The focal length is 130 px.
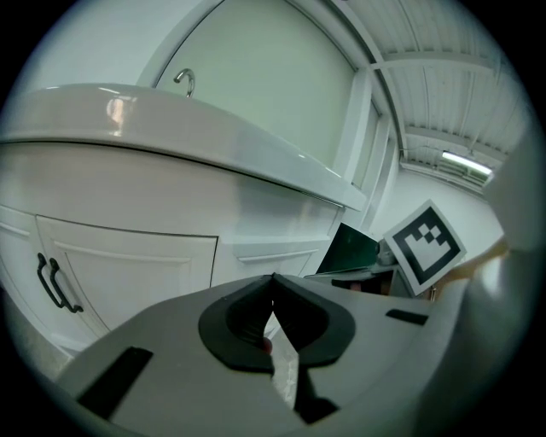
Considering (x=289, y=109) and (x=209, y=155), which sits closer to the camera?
(x=209, y=155)

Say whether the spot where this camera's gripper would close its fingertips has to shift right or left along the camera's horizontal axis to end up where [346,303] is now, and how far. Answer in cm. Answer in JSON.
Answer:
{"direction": "right", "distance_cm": 3.6}

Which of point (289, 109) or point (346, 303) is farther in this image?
point (289, 109)

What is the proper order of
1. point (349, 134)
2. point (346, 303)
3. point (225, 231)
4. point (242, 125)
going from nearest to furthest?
point (346, 303)
point (242, 125)
point (225, 231)
point (349, 134)

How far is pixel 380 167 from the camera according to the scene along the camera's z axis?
1642mm

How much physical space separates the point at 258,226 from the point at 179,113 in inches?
6.88

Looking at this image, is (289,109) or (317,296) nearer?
(317,296)

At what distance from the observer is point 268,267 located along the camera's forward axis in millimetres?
259

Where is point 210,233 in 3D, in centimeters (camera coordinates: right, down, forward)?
(-8.6, 2.3, 16.7)

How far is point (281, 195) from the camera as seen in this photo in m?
0.21

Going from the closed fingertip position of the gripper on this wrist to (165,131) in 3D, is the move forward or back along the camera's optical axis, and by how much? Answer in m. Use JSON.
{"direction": "back", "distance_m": 0.036}

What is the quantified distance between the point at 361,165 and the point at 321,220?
1.99 m

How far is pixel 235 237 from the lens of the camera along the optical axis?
190mm

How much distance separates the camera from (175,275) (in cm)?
15.7

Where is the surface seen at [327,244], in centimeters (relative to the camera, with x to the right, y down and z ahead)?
(16.3, 8.3, 35.8)

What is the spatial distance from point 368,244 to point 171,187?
605mm

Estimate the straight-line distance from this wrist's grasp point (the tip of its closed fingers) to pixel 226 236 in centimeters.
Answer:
10.7

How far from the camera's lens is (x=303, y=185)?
172 mm

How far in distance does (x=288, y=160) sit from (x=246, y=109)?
2.543ft

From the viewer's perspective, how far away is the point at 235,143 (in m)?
0.11

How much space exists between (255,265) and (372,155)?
8.247 feet

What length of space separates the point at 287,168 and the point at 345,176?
51.75 inches

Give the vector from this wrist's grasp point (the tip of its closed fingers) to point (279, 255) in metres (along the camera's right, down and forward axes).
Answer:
(0.007, 0.026, 0.143)

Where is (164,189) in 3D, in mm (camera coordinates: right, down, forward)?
(-121, -30, 118)

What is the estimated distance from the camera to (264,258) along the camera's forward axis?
0.770 ft

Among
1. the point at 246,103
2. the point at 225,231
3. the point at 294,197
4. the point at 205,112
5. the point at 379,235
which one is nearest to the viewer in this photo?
the point at 205,112

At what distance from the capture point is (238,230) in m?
0.19
